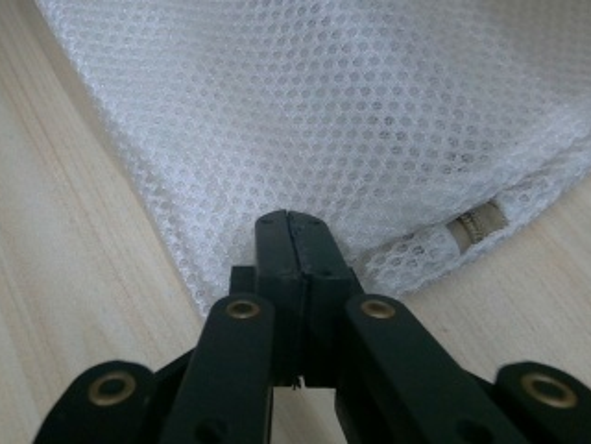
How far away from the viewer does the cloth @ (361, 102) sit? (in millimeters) approximately 122 mm
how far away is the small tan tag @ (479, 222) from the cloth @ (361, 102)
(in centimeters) approximately 4.8 cm
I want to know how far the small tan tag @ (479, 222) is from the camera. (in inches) approximately 4.3 in
